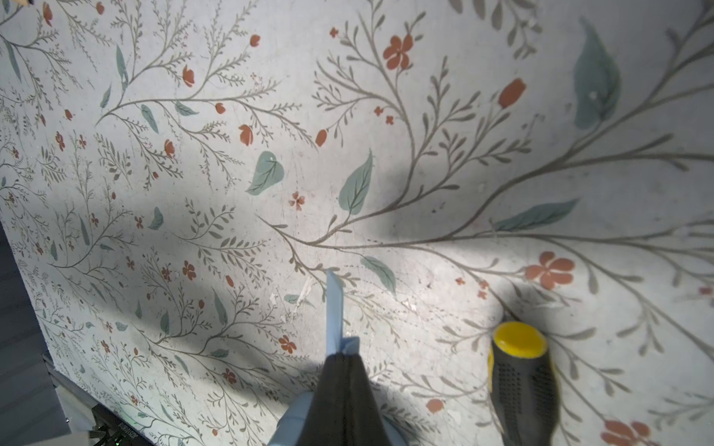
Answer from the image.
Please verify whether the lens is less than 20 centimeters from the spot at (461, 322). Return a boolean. True
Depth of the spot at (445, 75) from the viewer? The camera is 11.0 centimeters from the spot at (445, 75).
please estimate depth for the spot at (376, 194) Maybe 13.5 centimeters.
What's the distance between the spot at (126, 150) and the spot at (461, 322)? My estimate is 28.3 centimeters.
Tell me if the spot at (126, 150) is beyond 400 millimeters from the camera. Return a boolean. False
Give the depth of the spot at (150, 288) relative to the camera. That's 25.4 centimeters.
